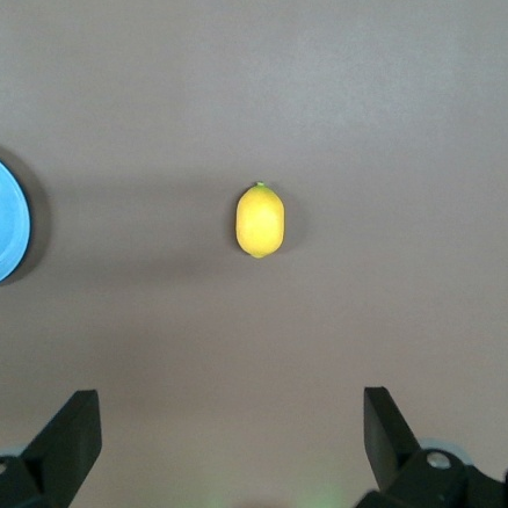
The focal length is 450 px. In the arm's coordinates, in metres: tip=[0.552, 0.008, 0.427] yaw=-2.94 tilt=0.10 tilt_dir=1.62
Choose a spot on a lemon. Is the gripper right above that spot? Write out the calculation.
Lemon: at (261, 212)
Spot straight below the gripper: (255, 214)
Error right in the image ~ 0.008 m
Error up in the image ~ 0.003 m
Image right, in the arm's axes = (cos(yaw), sin(yaw)) = (cos(-2.94), sin(-2.94)) = (-0.980, -0.200)
Image up, in the arm's axes = (-sin(yaw), cos(yaw)) = (0.200, -0.980)
Move = error right * image right + error up * image up = 0.008 * (-0.980, -0.200) + 0.003 * (0.200, -0.980) = (-0.007, -0.005) m
Goal = tip + move = (0.552, 0.008) + (-0.007, -0.005) = (0.545, 0.003) m
Length of the move = sqrt((-0.007)**2 + (-0.005)**2) = 0.009 m
Lined up (within 0.02 m)? 0.009 < 0.02, so yes
